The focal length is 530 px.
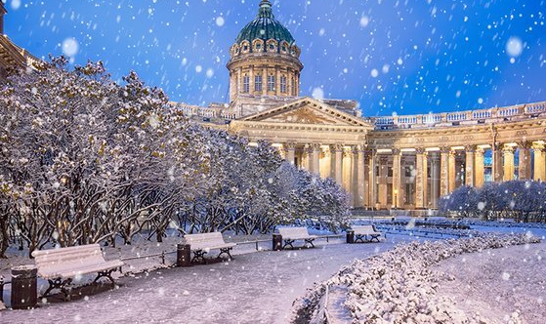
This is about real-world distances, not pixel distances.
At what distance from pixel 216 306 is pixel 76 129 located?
6.85 metres

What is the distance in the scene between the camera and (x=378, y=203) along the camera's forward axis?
60369 mm

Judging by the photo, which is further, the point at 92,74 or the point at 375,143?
the point at 375,143

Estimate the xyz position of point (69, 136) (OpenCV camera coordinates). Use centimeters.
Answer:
(-576, -74, 1511)

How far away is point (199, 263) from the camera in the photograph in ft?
54.0

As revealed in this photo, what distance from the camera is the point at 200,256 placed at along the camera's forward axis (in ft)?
54.8

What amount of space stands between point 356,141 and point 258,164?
2843 cm

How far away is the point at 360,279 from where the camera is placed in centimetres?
1012

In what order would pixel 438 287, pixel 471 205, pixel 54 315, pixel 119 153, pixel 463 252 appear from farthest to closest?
pixel 471 205 > pixel 463 252 > pixel 119 153 > pixel 438 287 > pixel 54 315

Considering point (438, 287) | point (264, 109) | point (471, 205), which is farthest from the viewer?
point (264, 109)

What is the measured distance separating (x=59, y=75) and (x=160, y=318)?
8352 mm

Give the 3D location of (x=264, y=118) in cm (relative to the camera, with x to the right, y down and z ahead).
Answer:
(-83, -415, 5026)

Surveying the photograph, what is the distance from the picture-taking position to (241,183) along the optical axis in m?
24.0

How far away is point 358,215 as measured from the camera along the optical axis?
49520 millimetres

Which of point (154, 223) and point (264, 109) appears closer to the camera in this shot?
point (154, 223)

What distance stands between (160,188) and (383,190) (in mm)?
44323

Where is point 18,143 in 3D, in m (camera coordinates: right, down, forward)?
(-6.86, -0.49, 14.36)

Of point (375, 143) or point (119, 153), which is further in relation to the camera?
point (375, 143)

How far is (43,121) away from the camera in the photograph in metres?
12.9

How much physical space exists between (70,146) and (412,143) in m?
42.9

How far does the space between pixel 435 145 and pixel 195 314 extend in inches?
1793

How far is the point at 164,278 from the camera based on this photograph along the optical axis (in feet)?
44.5

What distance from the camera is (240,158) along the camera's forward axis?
24597 mm
